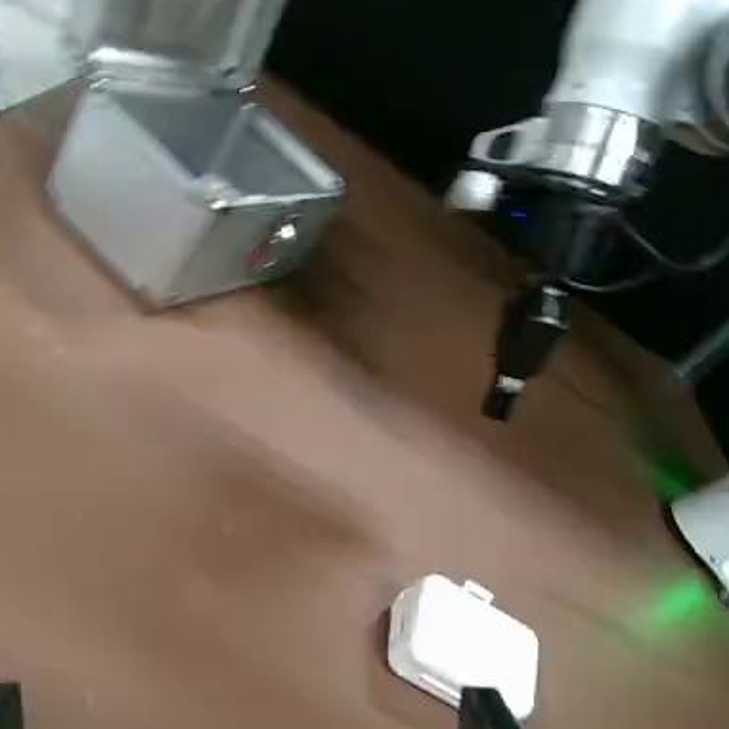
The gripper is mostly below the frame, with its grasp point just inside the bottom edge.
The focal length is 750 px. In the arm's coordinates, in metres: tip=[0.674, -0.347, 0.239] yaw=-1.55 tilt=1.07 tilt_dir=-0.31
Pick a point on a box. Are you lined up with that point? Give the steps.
Box: at (463, 647)
Spot straight below the gripper: below the image
Gap right in the image ≈ 0.265 m
Gap up in the image ≈ 0.218 m
Image right, in the arm's axes = (cos(yaw), sin(yaw)) = (cos(-1.55), sin(-1.55)) = (0.021, -1.000)
Image up, in the arm's axes = (-sin(yaw), cos(yaw)) = (1.000, 0.021)
Move = gap right * image right + gap up * image up = 0.265 * (0.021, -1.000) + 0.218 * (1.000, 0.021) = (0.224, -0.260) m
New position = tip + move = (0.674, -0.347) + (0.224, -0.260) = (0.898, -0.607) m
Distance to move = sqrt(0.224^2 + (-0.260)^2) = 0.343 m
Lined up (within 0.02 m)? 0.343 >= 0.02, so no
